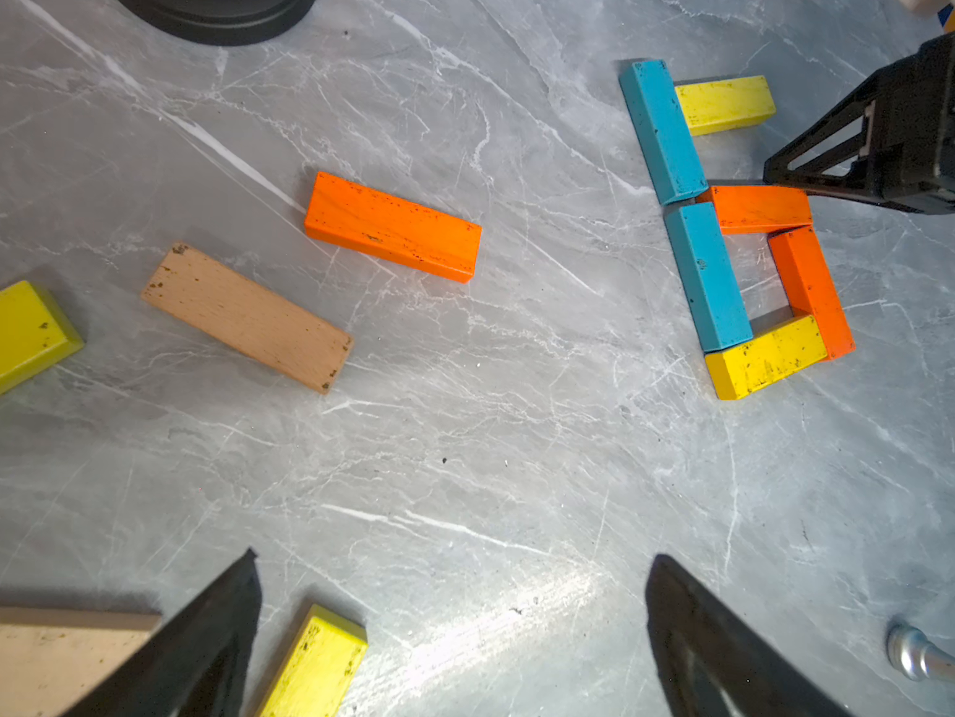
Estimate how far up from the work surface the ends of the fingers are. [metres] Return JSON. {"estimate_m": 0.119}
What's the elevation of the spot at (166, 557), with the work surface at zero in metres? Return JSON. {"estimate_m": 0.000}
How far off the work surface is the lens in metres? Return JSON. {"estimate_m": 0.217}
